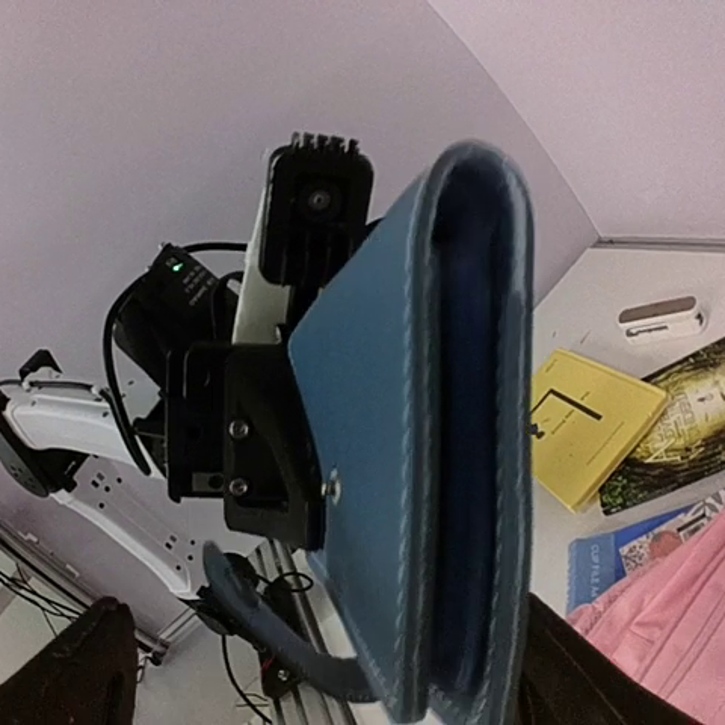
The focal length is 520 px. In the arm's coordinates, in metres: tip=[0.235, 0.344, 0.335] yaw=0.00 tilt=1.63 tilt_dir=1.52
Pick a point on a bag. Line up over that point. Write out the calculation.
Bag: pixel (710, 627)
Where the gripper would land: below the picture
Offset right in the picture ≈ 0.077 m
Offset up in the picture ≈ 0.069 m
Picture right, in the arm's axes = (cos(yaw), sin(yaw)) = (cos(0.00), sin(0.00)) = (1.000, 0.000)
Picture up, in the arm's axes = (-sin(yaw), cos(yaw)) = (0.000, 1.000)
Move = offset right × picture right + offset up × picture up = 0.077 × (1.000, 0.000) + 0.069 × (0.000, 1.000) = (0.077, 0.069) m
Target = tip + move = (0.235, 0.344) + (0.077, 0.069) = (0.312, 0.413) m
Distance to move = √(0.077² + 0.069²) = 0.103 m
Already lined up (within 0.02 m)? 0.103 ≥ 0.02, so no
